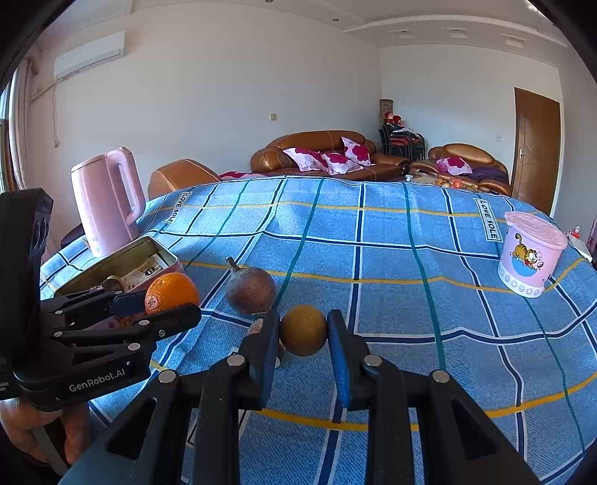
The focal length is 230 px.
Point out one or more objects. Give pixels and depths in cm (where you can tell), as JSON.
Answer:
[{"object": "pink cartoon cup", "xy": [530, 254]}, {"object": "pink kettle", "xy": [108, 201], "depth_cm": 34.1}, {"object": "small brownish-yellow round fruit", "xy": [303, 330], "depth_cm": 11.0}]

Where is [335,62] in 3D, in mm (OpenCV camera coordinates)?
(525, -3004, 2560)

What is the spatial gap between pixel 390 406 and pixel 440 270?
229 millimetres

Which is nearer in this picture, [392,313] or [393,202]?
[392,313]

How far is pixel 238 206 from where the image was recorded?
1.364 ft

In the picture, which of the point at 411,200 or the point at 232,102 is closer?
the point at 411,200

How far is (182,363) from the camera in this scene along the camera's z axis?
164mm

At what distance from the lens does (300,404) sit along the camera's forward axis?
5.37 inches

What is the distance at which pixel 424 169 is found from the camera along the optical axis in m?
2.69

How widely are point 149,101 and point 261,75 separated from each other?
4.383 ft

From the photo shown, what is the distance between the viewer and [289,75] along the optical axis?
227.3 centimetres

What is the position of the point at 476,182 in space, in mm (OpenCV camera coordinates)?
(2201, -929, 2142)

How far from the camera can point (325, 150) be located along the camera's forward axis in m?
2.65

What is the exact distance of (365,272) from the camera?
256 mm

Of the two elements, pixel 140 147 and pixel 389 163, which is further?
pixel 389 163

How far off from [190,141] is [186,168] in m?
1.13

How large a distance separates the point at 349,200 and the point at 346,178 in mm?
2055

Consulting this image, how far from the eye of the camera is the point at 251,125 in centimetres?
229.8
